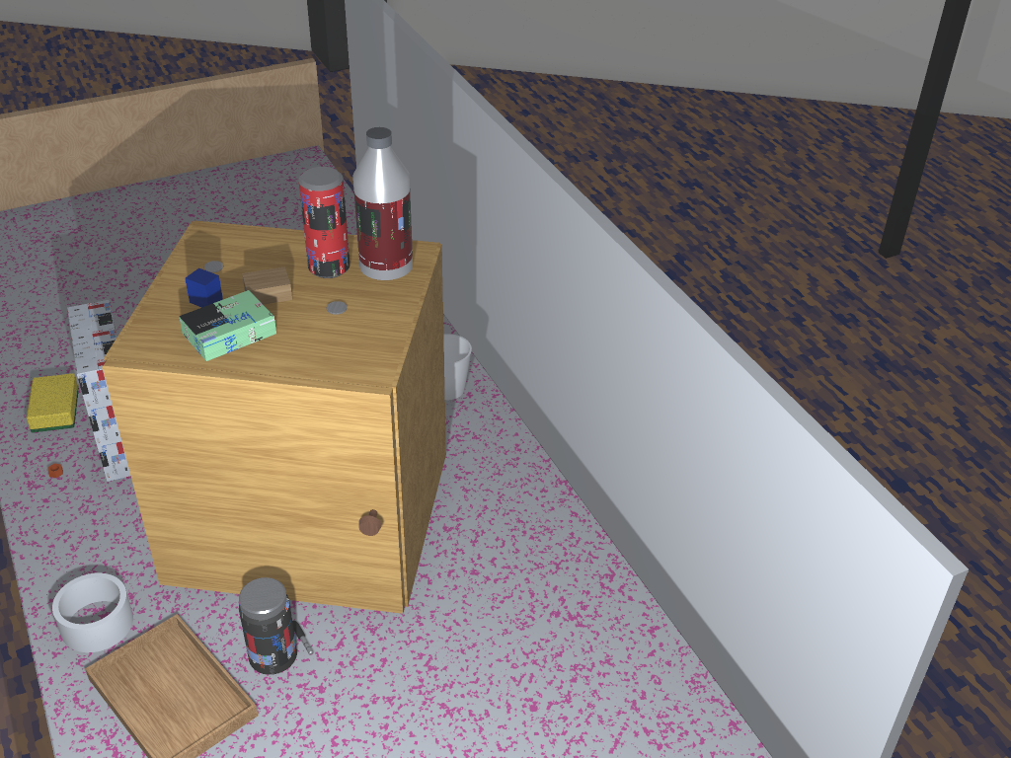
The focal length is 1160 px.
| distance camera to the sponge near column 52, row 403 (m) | 1.80 |
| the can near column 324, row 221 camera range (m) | 1.40 |
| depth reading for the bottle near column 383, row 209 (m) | 1.40 |
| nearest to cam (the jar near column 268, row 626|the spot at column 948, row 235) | jar near column 268, row 626 |
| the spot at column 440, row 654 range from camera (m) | 1.49 |
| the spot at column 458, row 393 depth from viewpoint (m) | 1.87 |
